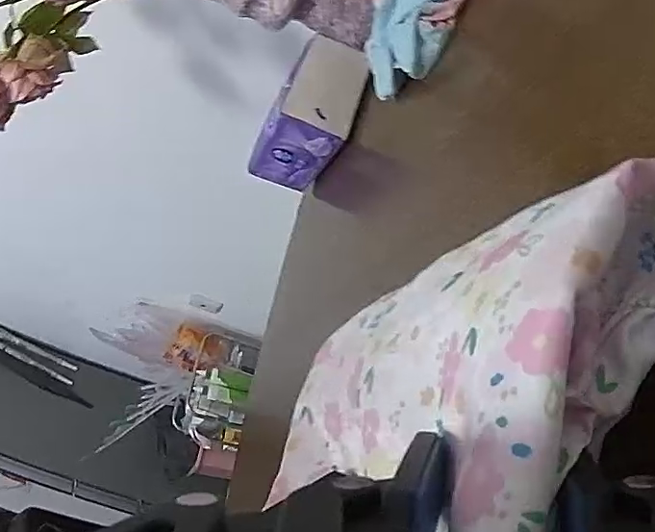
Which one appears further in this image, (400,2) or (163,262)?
(163,262)

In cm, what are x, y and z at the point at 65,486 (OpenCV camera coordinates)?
(-122.0, 95.7, 299.2)

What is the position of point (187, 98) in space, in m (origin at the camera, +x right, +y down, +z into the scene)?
(-0.233, -0.264, 1.122)

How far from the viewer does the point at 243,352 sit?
2156 millimetres

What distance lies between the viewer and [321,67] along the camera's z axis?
0.661 metres

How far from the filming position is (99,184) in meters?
1.489

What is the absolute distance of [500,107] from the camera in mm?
333

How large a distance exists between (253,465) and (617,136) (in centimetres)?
46.0

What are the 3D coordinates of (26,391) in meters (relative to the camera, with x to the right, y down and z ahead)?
(-1.421, 0.552, 3.095)

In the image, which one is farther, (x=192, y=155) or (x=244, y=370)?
(x=244, y=370)

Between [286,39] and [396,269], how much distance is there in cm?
63.0

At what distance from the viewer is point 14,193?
1.654 m

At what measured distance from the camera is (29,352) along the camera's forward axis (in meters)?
3.148

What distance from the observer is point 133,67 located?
1082 mm

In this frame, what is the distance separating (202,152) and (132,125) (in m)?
0.139

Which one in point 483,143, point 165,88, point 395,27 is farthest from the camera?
point 165,88

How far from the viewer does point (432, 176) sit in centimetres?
39.6

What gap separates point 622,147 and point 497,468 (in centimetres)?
14.4

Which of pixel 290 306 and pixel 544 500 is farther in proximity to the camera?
pixel 290 306

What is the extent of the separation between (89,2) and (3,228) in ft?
4.500

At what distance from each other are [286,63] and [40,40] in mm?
382

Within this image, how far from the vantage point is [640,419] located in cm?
16.7

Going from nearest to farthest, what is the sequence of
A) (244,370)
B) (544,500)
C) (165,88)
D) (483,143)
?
(544,500)
(483,143)
(165,88)
(244,370)
